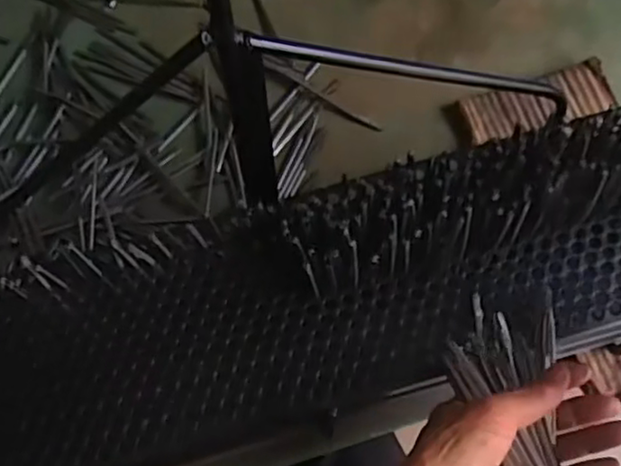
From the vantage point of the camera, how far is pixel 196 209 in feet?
1.726

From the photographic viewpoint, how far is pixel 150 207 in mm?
536

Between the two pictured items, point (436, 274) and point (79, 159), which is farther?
point (79, 159)

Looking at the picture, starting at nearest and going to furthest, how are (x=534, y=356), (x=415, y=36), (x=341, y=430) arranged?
1. (x=534, y=356)
2. (x=341, y=430)
3. (x=415, y=36)

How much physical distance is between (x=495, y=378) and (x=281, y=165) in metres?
0.263

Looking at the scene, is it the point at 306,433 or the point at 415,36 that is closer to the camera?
the point at 306,433

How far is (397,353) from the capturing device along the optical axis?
394 millimetres

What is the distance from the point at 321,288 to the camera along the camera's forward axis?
412 millimetres

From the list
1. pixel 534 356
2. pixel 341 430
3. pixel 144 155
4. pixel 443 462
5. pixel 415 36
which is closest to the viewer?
pixel 443 462

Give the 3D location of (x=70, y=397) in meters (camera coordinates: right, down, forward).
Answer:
(-0.145, 0.101, 0.389)

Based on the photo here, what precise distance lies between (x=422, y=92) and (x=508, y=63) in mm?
80

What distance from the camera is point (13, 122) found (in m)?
0.568

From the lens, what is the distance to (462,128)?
21.74 inches

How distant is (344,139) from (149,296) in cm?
22.5

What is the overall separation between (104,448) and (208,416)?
63 millimetres

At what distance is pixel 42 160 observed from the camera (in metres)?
0.553

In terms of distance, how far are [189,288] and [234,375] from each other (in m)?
0.064

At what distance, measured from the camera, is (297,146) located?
55.8cm

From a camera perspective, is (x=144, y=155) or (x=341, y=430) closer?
(x=341, y=430)

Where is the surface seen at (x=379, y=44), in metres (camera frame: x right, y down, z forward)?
(0.059, -0.158, 0.600)

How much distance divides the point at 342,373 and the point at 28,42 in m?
0.420

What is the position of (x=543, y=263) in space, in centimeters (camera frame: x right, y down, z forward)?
(14.5, 2.1, 41.8)

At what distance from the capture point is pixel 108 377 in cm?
39.1
